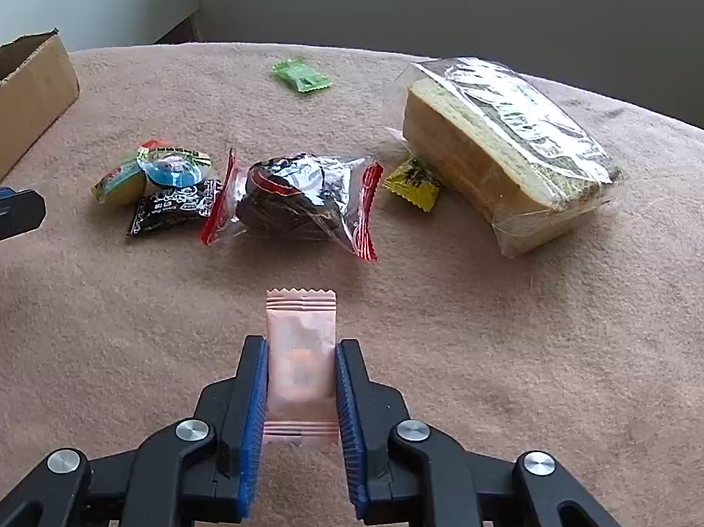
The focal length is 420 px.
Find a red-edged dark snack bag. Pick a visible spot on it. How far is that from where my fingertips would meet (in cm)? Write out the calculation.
Where the fingertips would meet: pixel (299, 359), depth ~ 12.9 cm
Red-edged dark snack bag: pixel (294, 201), depth ~ 17.7 cm
Ahead = object depth - fingertip depth = 17.7 - 12.9 = 4.8 cm
Right of the fingertips ~ -0.2 cm
Down from the fingertips ~ -5.5 cm
Total distance = sqrt(ahead**2 + right**2 + down**2) = sqrt(4.8**2 + (-0.2)**2 + (-5.5)**2) = 7.3 cm
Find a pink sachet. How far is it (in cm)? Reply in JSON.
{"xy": [300, 359], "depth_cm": 12.2}
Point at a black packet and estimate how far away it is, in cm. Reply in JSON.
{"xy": [171, 210], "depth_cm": 20.5}
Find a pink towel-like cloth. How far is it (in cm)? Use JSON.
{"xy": [567, 392], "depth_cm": 13.2}
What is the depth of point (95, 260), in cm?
20.2
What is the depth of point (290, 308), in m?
0.132
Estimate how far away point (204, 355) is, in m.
0.163
